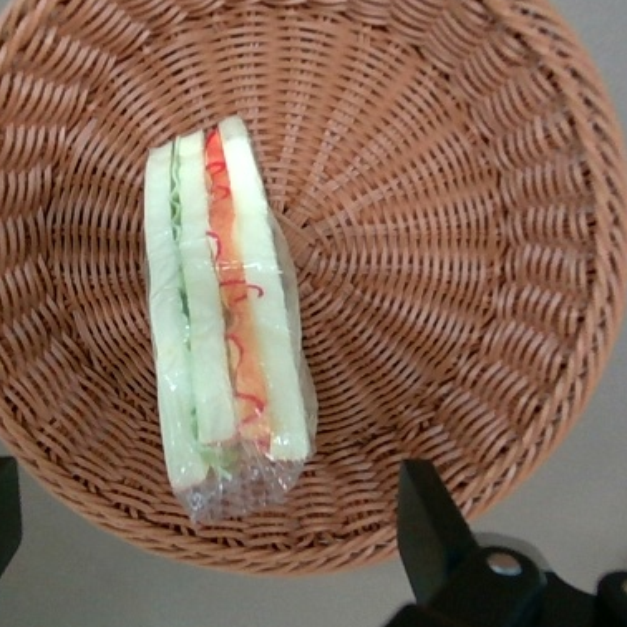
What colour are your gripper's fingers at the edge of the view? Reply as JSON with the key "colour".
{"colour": "black"}
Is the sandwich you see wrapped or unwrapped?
The sandwich is wrapped in clear plastic.
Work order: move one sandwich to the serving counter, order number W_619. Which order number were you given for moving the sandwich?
Order number W_619
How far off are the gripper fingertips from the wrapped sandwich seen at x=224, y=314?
About 7.4 cm
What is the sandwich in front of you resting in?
The sandwich is lying in a round woven basket.
